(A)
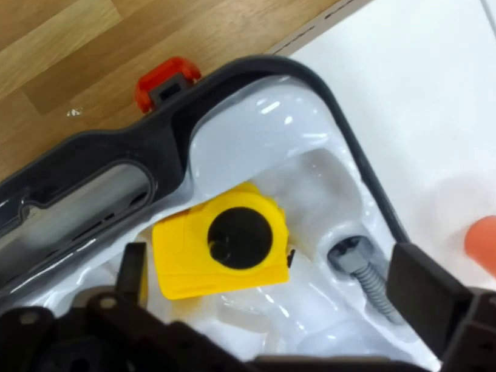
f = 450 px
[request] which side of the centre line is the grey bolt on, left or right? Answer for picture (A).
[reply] right
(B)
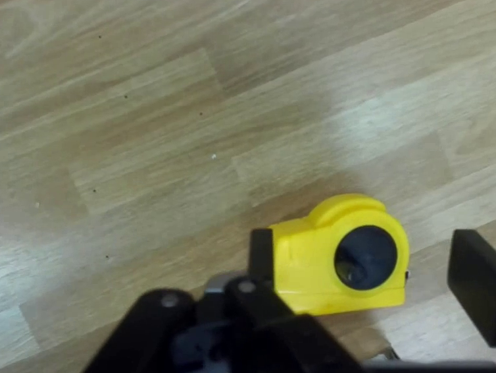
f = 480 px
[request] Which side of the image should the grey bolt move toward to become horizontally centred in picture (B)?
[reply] right
